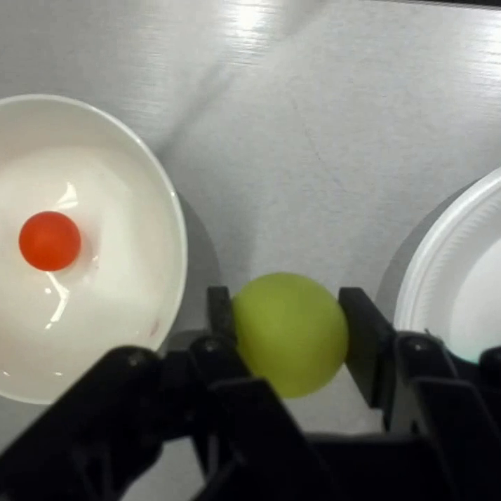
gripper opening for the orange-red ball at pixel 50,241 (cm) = 3.9
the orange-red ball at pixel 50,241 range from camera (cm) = 32.8
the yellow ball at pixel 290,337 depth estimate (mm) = 152
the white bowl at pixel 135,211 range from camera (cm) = 34.1
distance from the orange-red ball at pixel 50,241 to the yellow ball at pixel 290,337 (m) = 0.214
